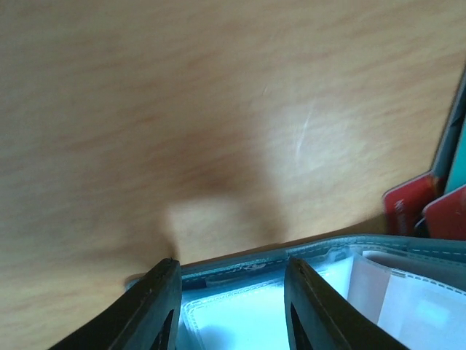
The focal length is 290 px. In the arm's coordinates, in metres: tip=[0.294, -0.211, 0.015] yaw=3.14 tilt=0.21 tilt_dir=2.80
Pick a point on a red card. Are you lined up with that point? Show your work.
Red card: pixel (405, 200)
Spot straight below the gripper: (229, 263)
Gap right in the picture ≈ 0.063 m
Gap up in the picture ≈ 0.019 m
Picture right, in the arm's axes = (cos(yaw), sin(yaw)) = (cos(3.14), sin(3.14)) = (-1.000, 0.002)
Picture up, in the arm's axes = (-sin(yaw), cos(yaw)) = (-0.002, -1.000)
Move = gap right × picture right + gap up × picture up = 0.063 × (-1.000, 0.002) + 0.019 × (-0.002, -1.000) = (-0.063, -0.019) m
Goal = tip + move = (0.294, -0.211) + (-0.063, -0.019) = (0.231, -0.230) m
Distance to move = √((-0.063)² + (-0.019)²) = 0.066 m
Lined up (within 0.02 m)? 0.066 ≥ 0.02, so no
